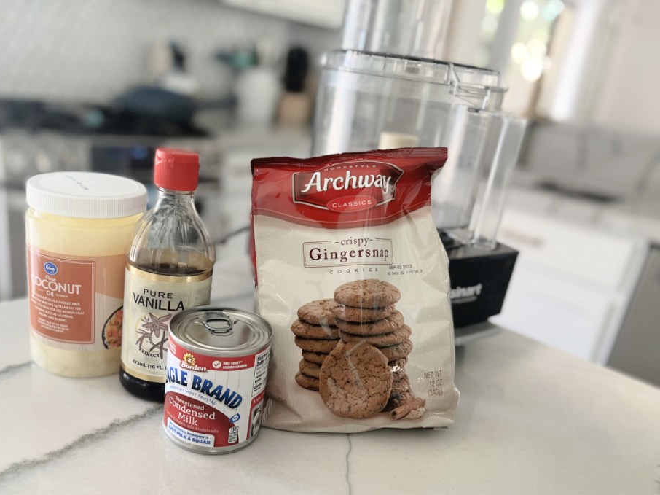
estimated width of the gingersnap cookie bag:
15.4 cm
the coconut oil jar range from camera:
55.0 cm
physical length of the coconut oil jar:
16.3 cm
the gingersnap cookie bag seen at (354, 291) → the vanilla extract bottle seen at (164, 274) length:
15.0 cm
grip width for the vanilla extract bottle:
6.6 cm
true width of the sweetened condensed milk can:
7.3 cm
